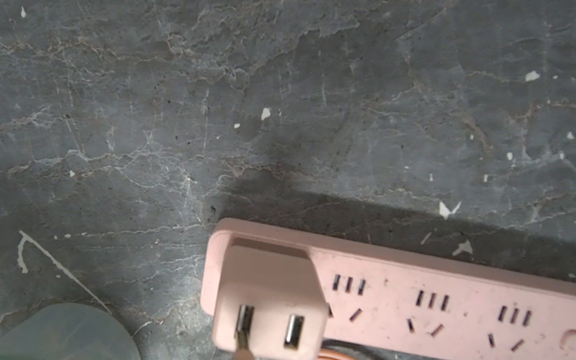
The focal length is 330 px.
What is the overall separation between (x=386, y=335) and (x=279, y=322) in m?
0.082

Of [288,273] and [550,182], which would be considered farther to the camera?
[550,182]

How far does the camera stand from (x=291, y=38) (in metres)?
0.170

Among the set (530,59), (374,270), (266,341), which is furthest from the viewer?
(530,59)

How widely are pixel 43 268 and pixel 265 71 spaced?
165 mm

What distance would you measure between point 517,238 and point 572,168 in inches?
1.76

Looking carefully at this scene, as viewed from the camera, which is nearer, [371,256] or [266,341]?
[266,341]

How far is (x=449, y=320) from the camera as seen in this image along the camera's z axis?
174mm

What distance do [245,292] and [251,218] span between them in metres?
0.070

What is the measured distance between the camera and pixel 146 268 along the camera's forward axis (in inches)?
7.12

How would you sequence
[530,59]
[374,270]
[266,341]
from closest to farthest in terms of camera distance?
[266,341]
[374,270]
[530,59]

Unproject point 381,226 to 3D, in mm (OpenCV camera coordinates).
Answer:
(52, 25, 192)

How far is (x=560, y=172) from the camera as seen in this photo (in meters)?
0.199

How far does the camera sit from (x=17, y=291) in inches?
6.86

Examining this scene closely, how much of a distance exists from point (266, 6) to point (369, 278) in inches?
5.39

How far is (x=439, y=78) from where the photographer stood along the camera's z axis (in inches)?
7.19

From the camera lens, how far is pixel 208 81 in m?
0.169

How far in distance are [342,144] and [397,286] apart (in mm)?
73

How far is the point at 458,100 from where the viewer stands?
0.186 m

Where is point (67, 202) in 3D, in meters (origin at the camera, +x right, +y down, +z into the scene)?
(-0.125, 0.012, 0.170)

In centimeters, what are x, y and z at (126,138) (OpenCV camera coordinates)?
(-8.8, -2.1, 16.8)

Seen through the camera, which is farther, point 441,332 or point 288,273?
point 441,332

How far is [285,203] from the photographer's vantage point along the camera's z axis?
0.603 ft
